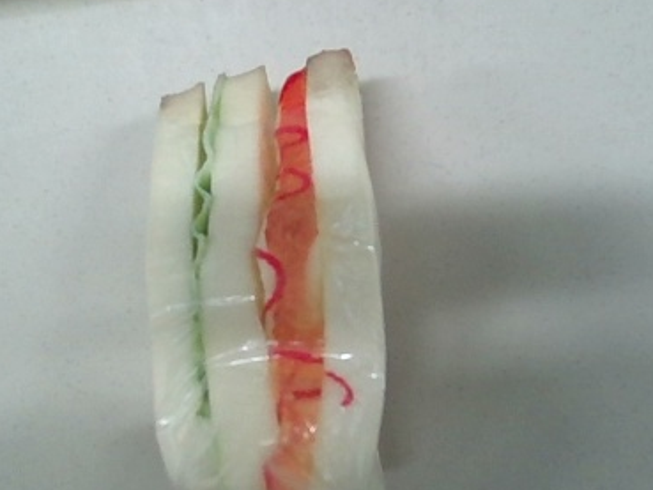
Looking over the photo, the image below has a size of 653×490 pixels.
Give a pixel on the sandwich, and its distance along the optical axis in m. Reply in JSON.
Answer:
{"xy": [271, 319], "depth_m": 0.117}

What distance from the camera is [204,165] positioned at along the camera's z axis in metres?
0.132

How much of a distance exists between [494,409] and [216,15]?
0.146 metres

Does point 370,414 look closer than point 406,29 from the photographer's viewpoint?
Yes

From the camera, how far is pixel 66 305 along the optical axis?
21.4 cm

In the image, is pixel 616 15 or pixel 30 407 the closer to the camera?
pixel 616 15

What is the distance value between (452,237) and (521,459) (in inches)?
2.98

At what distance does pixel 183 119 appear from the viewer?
0.139 m

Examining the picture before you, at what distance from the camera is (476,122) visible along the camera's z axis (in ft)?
0.656

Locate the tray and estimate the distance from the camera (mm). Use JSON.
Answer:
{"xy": [641, 176], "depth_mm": 202}

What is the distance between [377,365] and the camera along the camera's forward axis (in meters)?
0.117

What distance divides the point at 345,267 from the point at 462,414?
11.5 cm

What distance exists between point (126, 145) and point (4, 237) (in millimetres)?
48

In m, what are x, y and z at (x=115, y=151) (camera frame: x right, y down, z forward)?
(-0.063, -0.028, 0.205)

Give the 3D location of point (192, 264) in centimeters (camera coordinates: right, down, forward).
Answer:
(-2.4, 0.4, 12.4)

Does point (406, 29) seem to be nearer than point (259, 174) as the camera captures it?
No

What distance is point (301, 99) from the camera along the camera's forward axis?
0.137 meters

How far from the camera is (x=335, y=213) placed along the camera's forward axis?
124mm

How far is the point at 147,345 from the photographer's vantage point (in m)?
0.215
